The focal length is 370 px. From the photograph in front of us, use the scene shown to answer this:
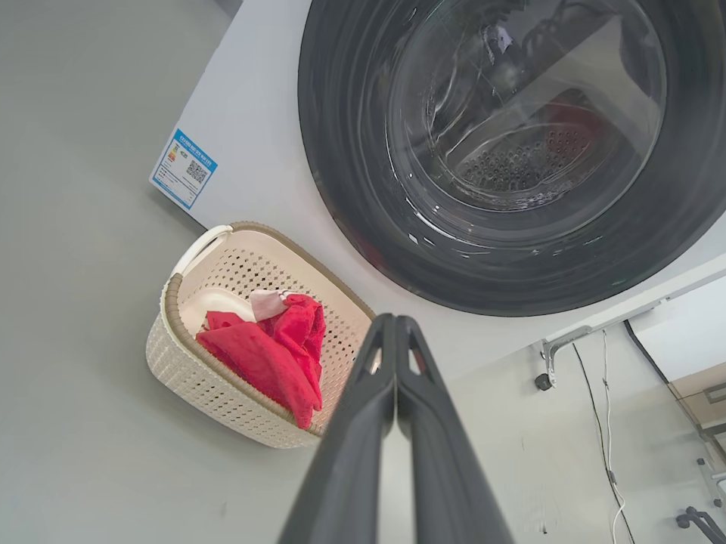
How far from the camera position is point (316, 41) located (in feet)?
1.19

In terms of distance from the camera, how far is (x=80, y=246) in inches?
18.76

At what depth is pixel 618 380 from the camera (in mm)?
1947

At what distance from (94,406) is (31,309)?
12.2 cm

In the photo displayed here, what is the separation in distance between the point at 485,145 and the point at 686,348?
3.67m

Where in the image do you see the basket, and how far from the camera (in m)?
[196,377], 0.368 m

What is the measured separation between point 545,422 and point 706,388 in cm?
317.1

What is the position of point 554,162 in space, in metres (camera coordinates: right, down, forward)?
(0.227, -0.129, 0.420)

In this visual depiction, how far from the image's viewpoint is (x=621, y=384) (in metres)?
1.94

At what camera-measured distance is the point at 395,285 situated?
54.1cm

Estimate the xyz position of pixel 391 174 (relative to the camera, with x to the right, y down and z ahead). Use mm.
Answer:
(35, -116, 446)

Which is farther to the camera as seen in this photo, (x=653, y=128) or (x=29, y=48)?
(x=29, y=48)

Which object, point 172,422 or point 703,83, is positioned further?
point 172,422

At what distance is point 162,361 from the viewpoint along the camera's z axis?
382mm

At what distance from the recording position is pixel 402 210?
1.467ft

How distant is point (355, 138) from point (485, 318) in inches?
12.18

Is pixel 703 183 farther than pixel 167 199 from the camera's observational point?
No

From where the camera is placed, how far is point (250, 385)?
390mm
